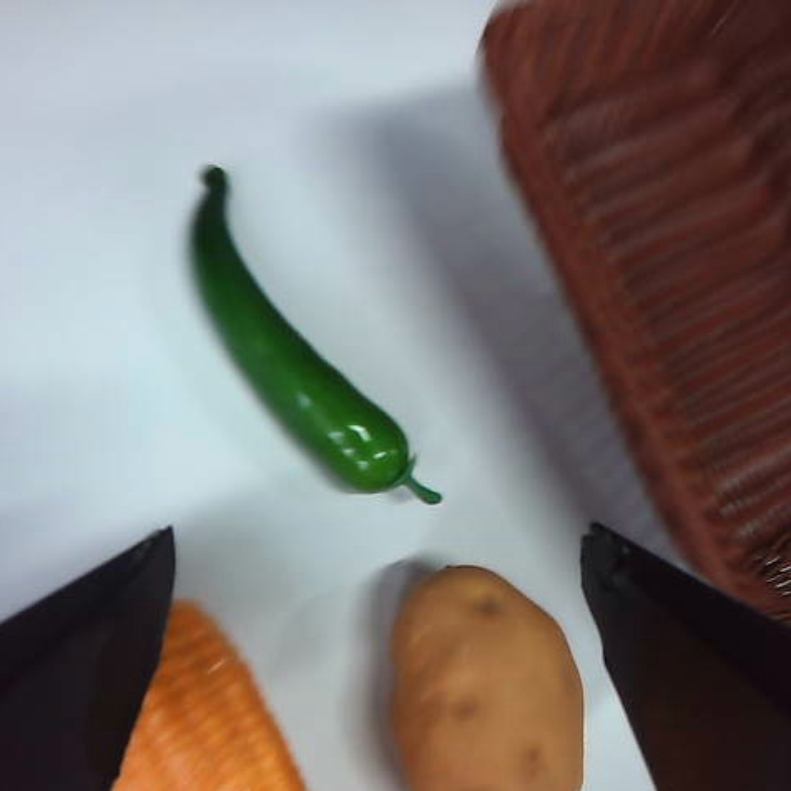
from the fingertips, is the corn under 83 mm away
no
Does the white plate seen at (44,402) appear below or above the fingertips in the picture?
above
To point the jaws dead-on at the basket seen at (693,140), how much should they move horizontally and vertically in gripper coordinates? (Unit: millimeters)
158 mm to the right, then 61 mm up
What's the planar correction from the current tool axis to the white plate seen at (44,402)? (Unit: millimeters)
123 mm to the left, then 27 mm down
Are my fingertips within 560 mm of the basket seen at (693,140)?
yes
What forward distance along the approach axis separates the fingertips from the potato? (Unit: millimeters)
roughly 77 mm
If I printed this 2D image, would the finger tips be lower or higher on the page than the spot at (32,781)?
higher
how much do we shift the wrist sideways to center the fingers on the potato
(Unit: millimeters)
34 mm to the right
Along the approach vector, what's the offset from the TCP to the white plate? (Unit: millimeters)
roughly 145 mm
